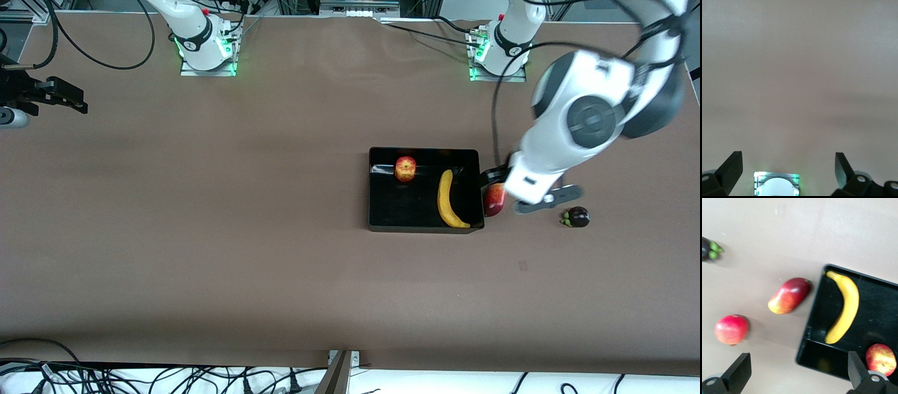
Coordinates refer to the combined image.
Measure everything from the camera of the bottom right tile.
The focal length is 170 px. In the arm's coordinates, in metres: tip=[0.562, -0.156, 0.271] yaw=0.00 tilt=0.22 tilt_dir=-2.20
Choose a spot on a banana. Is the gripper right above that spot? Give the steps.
Banana: pixel (845, 305)
Going straight down, the gripper lands at: (820, 289)
Offset right in the picture: about 0.061 m
Offset up in the picture: about -0.031 m
Picture right, in the arm's axes = (cos(yaw), sin(yaw)) = (cos(0.00), sin(0.00)) = (1.000, 0.000)
Picture up, in the arm's axes = (-sin(yaw), cos(yaw)) = (0.000, 1.000)
Move = offset right * picture right + offset up * picture up = 0.061 * (1.000, 0.000) + (-0.031) * (0.000, 1.000) = (0.061, -0.031) m
New position = tip + move = (0.562, -0.156) + (0.061, -0.031) = (0.623, -0.187) m
Distance to move = sqrt(0.061^2 + (-0.031)^2) = 0.068 m
Lined up (within 0.02 m)? 0.068 >= 0.02, so no
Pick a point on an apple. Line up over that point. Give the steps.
Apple: pixel (880, 358)
Going straight down, the gripper lands at: (820, 289)
Offset right in the picture: about 0.146 m
Offset up in the picture: about -0.153 m
Picture right, in the arm's axes = (cos(yaw), sin(yaw)) = (cos(0.00), sin(0.00)) = (1.000, 0.000)
Picture up, in the arm's axes = (-sin(yaw), cos(yaw)) = (0.000, 1.000)
Move = offset right * picture right + offset up * picture up = 0.146 * (1.000, 0.000) + (-0.153) * (0.000, 1.000) = (0.146, -0.153) m
New position = tip + move = (0.562, -0.156) + (0.146, -0.153) = (0.708, -0.309) m
Distance to move = sqrt(0.146^2 + (-0.153)^2) = 0.211 m
Already lined up (within 0.02 m)? 0.211 >= 0.02, so no
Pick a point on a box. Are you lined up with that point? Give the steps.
Box: pixel (897, 313)
Going straight down, the gripper lands at: (820, 289)
Offset right in the picture: about 0.196 m
Offset up in the picture: about -0.061 m
Picture right, in the arm's axes = (cos(yaw), sin(yaw)) = (cos(0.00), sin(0.00)) = (1.000, 0.000)
Picture up, in the arm's axes = (-sin(yaw), cos(yaw)) = (0.000, 1.000)
Move = offset right * picture right + offset up * picture up = 0.196 * (1.000, 0.000) + (-0.061) * (0.000, 1.000) = (0.196, -0.061) m
New position = tip + move = (0.562, -0.156) + (0.196, -0.061) = (0.758, -0.217) m
Distance to move = sqrt(0.196^2 + (-0.061)^2) = 0.205 m
Lined up (within 0.02 m)? 0.205 >= 0.02, so no
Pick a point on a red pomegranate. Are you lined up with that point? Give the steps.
Red pomegranate: pixel (731, 329)
Going straight down, the gripper lands at: (820, 289)
Offset right in the picture: about -0.225 m
Offset up in the picture: about -0.093 m
Picture right, in the arm's axes = (cos(yaw), sin(yaw)) = (cos(0.00), sin(0.00)) = (1.000, 0.000)
Picture up, in the arm's axes = (-sin(yaw), cos(yaw)) = (0.000, 1.000)
Move = offset right * picture right + offset up * picture up = -0.225 * (1.000, 0.000) + (-0.093) * (0.000, 1.000) = (-0.225, -0.093) m
New position = tip + move = (0.562, -0.156) + (-0.225, -0.093) = (0.337, -0.249) m
Distance to move = sqrt((-0.225)^2 + (-0.093)^2) = 0.243 m
Lined up (within 0.02 m)? 0.243 >= 0.02, so no
